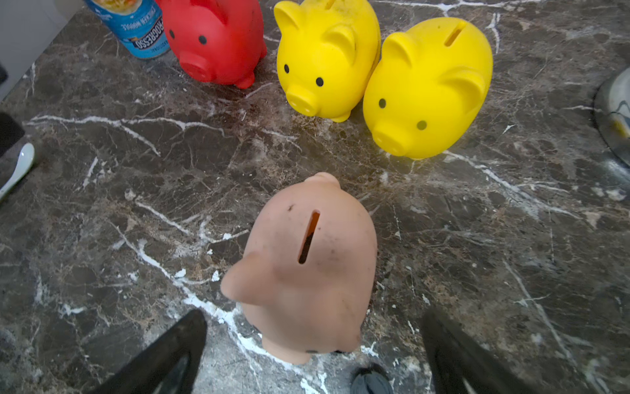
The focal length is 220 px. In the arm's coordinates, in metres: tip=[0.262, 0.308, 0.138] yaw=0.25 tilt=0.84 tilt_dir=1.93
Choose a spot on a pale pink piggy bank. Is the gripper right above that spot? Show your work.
Pale pink piggy bank: at (300, 281)
Spot straight below the gripper: (321, 314)
Gap right in the picture ≈ -0.011 m
Gap up in the picture ≈ 0.016 m
Picture right, in the arm's axes = (cos(yaw), sin(yaw)) = (cos(0.25), sin(0.25)) = (0.969, 0.247)
Picture up, in the arm's axes = (-sin(yaw), cos(yaw)) = (-0.247, 0.969)
Move = gap right · picture right + gap up · picture up = -0.011 · (0.969, 0.247) + 0.016 · (-0.247, 0.969) = (-0.015, 0.013) m
Goal = tip + move = (0.262, 0.308) + (-0.015, 0.013) = (0.247, 0.321) m
Length of the move = √((-0.015)² + 0.013²) = 0.01985 m
Lined up (within 0.02 m)? 0.01985 < 0.02, so yes
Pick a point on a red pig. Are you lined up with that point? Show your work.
Red pig: at (213, 30)
Spot straight below the gripper: (321, 314)
Gap right in the picture ≈ -0.109 m
Gap up in the picture ≈ 0.237 m
Picture right, in the arm's axes = (cos(yaw), sin(yaw)) = (cos(0.25), sin(0.25)) = (0.969, 0.247)
Picture up, in the arm's axes = (-sin(yaw), cos(yaw)) = (-0.247, 0.969)
Move = gap right · picture right + gap up · picture up = -0.109 · (0.969, 0.247) + 0.237 · (-0.247, 0.969) = (-0.164, 0.203) m
Goal = tip + move = (0.262, 0.308) + (-0.164, 0.203) = (0.098, 0.511) m
Length of the move = √((-0.164)² + 0.203²) = 0.261 m
Lined up (within 0.02 m)? 0.261 ≥ 0.02, so no
